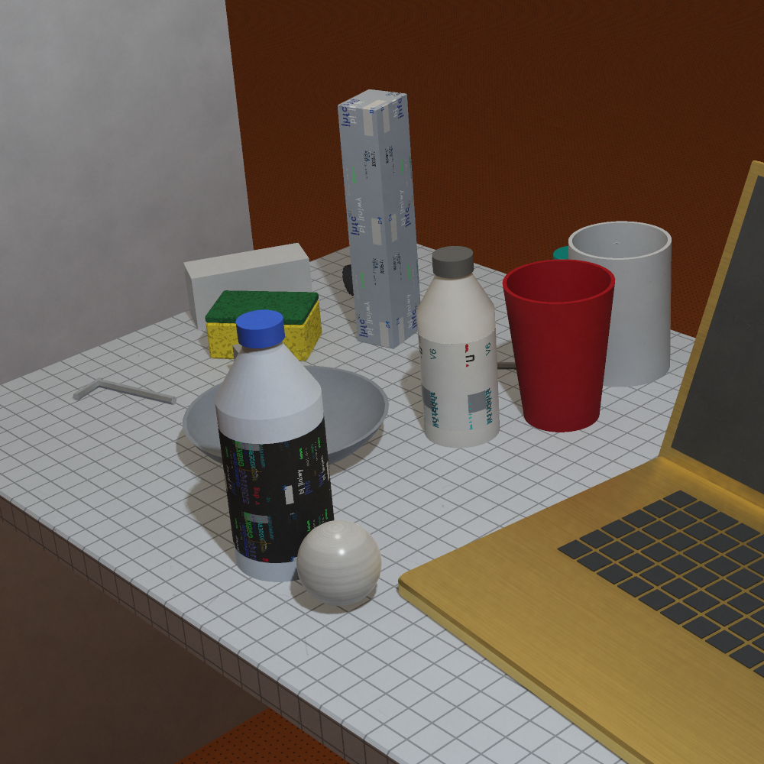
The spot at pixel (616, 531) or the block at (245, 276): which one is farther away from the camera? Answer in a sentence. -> The block at (245, 276) is further.
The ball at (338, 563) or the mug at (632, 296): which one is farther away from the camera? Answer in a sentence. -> The mug is further.
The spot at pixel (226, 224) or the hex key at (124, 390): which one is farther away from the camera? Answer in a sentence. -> The spot at pixel (226, 224) is further.
